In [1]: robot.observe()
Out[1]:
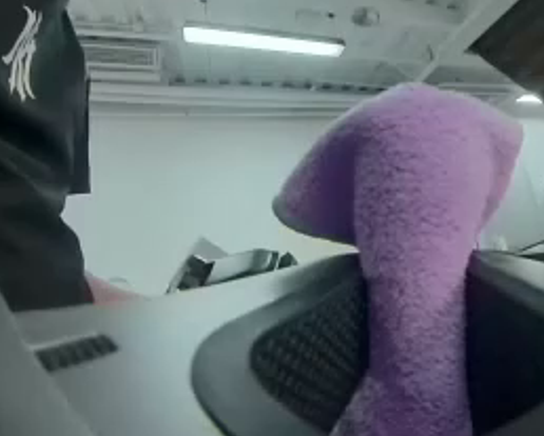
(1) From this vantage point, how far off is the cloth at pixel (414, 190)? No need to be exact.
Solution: Approx. 82 mm
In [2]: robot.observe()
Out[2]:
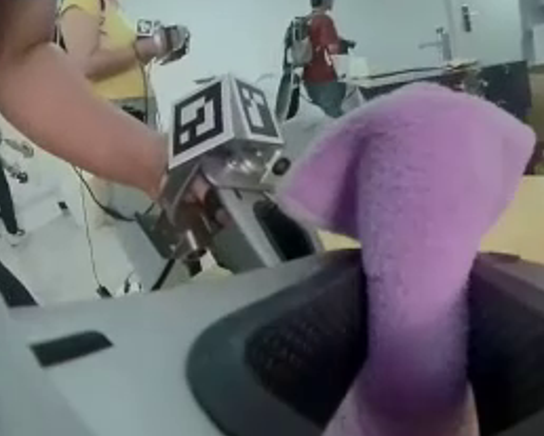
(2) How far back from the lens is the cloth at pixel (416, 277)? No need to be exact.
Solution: Approx. 92 mm
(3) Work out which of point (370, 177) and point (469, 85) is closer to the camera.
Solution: Point (370, 177)
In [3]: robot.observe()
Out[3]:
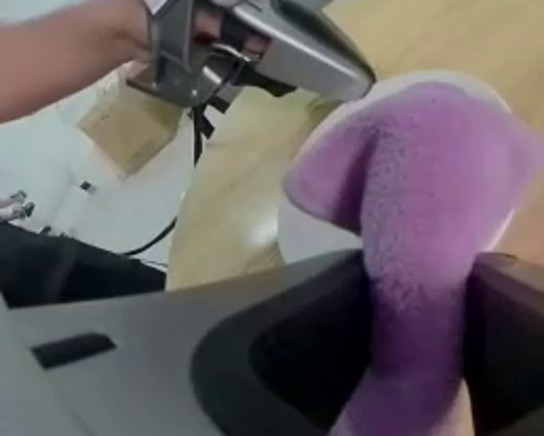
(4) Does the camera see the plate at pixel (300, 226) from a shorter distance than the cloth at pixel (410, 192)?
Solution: No
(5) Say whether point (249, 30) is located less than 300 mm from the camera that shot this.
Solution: Yes
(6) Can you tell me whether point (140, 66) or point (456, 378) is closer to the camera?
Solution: Point (456, 378)
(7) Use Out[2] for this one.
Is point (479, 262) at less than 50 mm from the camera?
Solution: No
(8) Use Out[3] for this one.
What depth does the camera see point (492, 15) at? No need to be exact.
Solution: Approx. 163 mm
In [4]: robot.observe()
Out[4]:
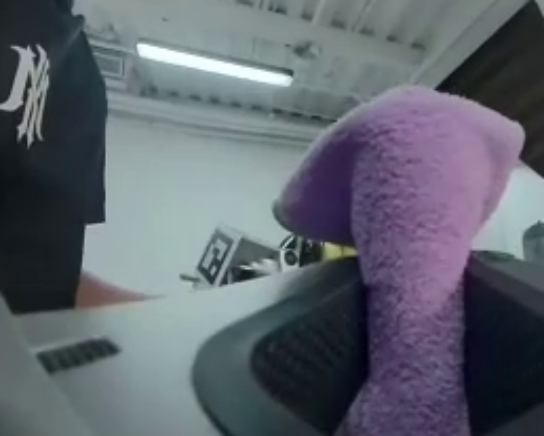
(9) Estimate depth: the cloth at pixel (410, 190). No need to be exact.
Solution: Approx. 87 mm
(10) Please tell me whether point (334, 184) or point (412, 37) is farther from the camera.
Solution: Point (412, 37)
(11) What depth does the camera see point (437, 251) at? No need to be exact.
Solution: Approx. 87 mm
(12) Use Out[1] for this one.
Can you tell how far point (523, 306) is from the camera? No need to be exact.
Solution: Approx. 64 mm
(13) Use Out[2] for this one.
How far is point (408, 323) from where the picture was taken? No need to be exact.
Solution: Approx. 97 mm
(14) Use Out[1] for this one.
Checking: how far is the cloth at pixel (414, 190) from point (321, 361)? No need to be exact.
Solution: Approx. 54 mm
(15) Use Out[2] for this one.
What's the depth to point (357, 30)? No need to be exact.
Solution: Approx. 2125 mm
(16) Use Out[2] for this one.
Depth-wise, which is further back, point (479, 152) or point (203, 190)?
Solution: Point (203, 190)
